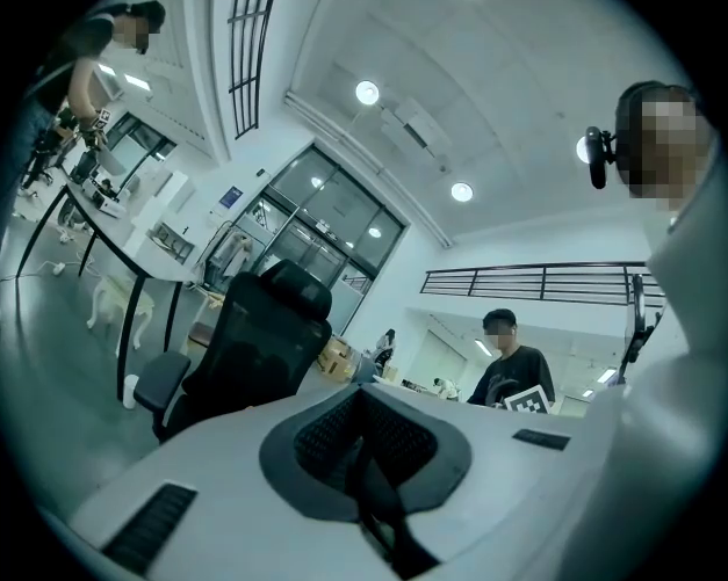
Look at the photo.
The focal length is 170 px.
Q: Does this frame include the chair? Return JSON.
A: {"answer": true}
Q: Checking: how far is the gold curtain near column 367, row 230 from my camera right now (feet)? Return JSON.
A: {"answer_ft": null}
